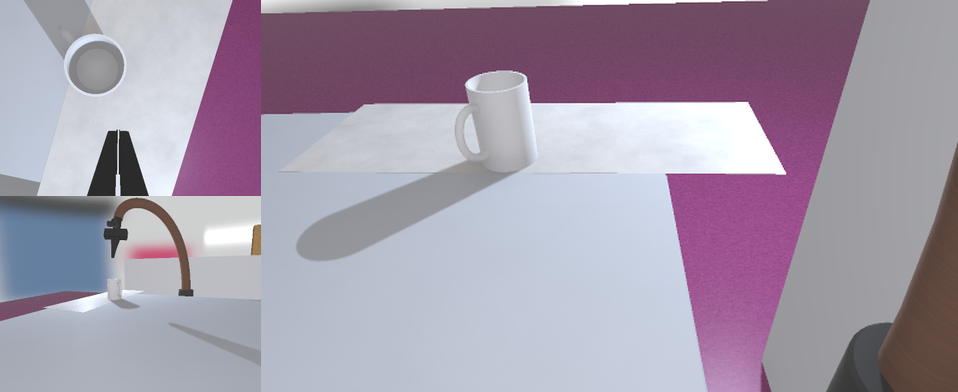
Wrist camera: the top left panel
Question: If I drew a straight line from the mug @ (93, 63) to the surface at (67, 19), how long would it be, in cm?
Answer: About 7.9 cm.

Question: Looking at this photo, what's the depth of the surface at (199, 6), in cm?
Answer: It's roughly 36.9 cm from the lens.

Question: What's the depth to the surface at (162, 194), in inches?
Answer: Roughly 15.2 in from the viewpoint.

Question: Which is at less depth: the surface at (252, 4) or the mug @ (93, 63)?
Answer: Should be the mug @ (93, 63).

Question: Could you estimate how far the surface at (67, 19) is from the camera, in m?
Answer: Maybe 0.344 m.

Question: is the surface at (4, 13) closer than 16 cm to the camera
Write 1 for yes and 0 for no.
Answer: 0

